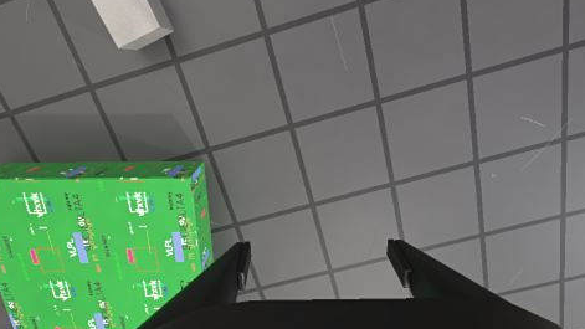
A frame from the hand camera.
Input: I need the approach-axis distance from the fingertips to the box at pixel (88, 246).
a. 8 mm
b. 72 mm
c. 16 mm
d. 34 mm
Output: b. 72 mm
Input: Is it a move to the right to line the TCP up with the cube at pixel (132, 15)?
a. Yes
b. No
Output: b. No
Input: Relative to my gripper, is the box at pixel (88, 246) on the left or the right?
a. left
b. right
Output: a. left
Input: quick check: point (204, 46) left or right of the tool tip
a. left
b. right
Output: a. left
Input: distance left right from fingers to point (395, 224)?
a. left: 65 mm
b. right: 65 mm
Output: b. right: 65 mm
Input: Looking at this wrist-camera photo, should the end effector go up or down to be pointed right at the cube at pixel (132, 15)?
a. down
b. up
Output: b. up
